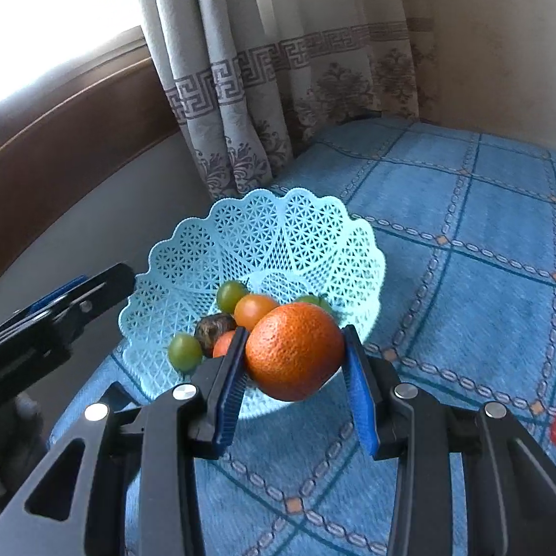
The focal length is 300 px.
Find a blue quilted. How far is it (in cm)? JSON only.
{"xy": [538, 288], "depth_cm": 20.6}
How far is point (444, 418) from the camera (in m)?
0.065
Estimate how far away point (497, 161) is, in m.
0.339
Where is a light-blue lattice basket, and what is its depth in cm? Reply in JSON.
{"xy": [296, 244], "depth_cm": 29.0}
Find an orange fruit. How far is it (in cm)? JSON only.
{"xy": [296, 344], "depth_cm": 9.7}
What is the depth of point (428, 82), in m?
0.855
